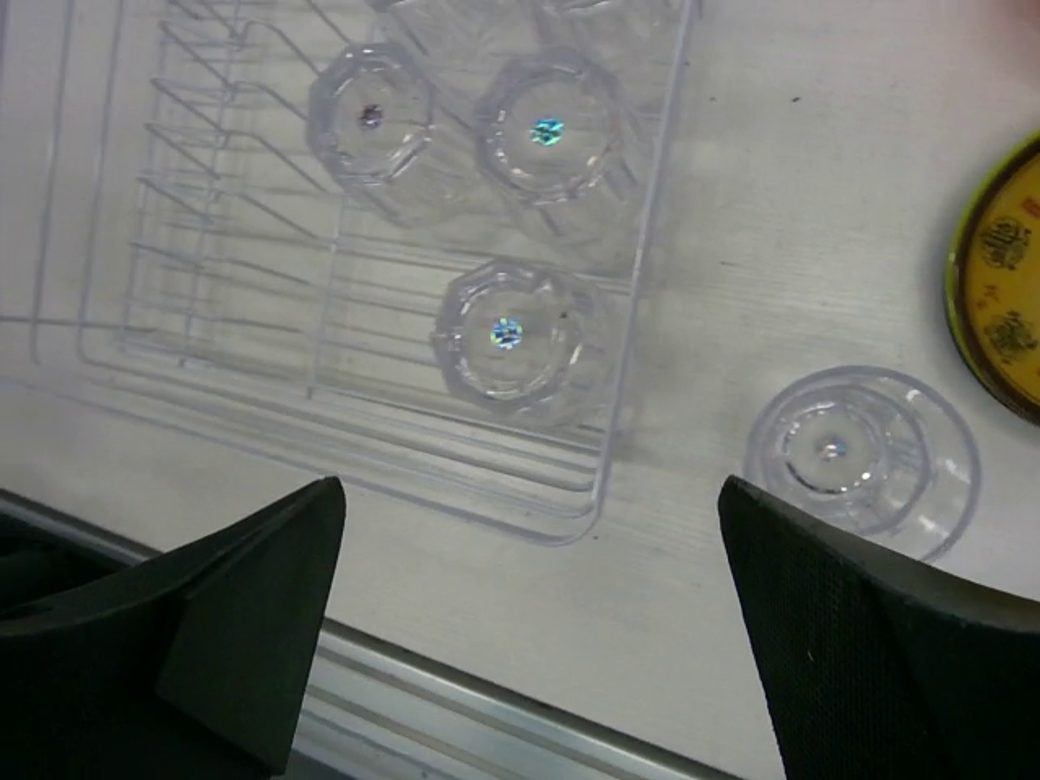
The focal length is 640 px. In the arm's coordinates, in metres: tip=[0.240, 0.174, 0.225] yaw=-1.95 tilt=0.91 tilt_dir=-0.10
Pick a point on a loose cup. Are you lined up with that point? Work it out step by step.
Loose cup: pixel (858, 460)
Where the gripper would land if lowered vertically: (663, 426)
Error right in the image ≈ 0.099 m
Error up in the image ≈ -0.016 m
Image right, in the arm's axes = (cos(yaw), sin(yaw)) = (cos(-1.95), sin(-1.95)) = (-0.370, -0.929)
Image up, in the arm's axes = (-sin(yaw), cos(yaw)) = (0.929, -0.370)
Move = error right × image right + error up × image up = 0.099 × (-0.370, -0.929) + (-0.016) × (0.929, -0.370) = (-0.051, -0.086) m
New position = tip + move = (0.240, 0.174) + (-0.051, -0.086) = (0.189, 0.088) m
Length of the move = √((-0.051)² + (-0.086)²) = 0.100 m
Lined up (within 0.02 m)? 0.100 ≥ 0.02, so no
